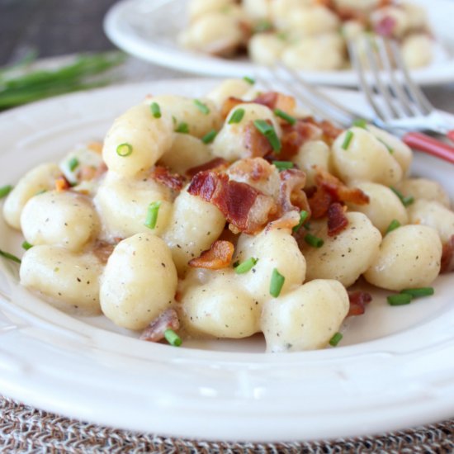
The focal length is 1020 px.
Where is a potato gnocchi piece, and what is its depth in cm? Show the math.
Pixel: (138, 281)
Endpoints: (124, 327), (153, 234)
Apparent size = √((153 − 124)² + (327 − 234)²) = 97 px
True size ≈ 2.8 cm
Depth = focal length × true size / apparent size = 1020 × 2.8 / 97 = 29.4 cm
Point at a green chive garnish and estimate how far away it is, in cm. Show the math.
Pixel: (268, 134)
Endpoints: (257, 120), (280, 150)
Apparent size = √((280 − 257)² + (150 − 120)²) = 38 px
True size ≈ 1.2 cm
Depth = focal length × true size / apparent size = 1020 × 1.2 / 38 = 32.2 cm
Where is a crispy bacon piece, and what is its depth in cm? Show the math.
Pixel: (234, 200)
Endpoints: (193, 177), (267, 219)
Apparent size = √((267 − 193)² + (219 − 177)²) = 85 px
True size ≈ 2.5 cm
Depth = focal length × true size / apparent size = 1020 × 2.5 / 85 = 30.0 cm
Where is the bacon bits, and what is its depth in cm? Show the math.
Pixel: (215, 256)
Endpoints: (190, 266), (234, 248)
Apparent size = √((234 − 190)² + (266 − 248)²) = 48 px
True size ≈ 1.4 cm
Depth = focal length × true size / apparent size = 1020 × 1.4 / 48 = 29.8 cm
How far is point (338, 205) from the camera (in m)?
0.322
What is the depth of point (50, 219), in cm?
31.9
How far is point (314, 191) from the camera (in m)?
0.331
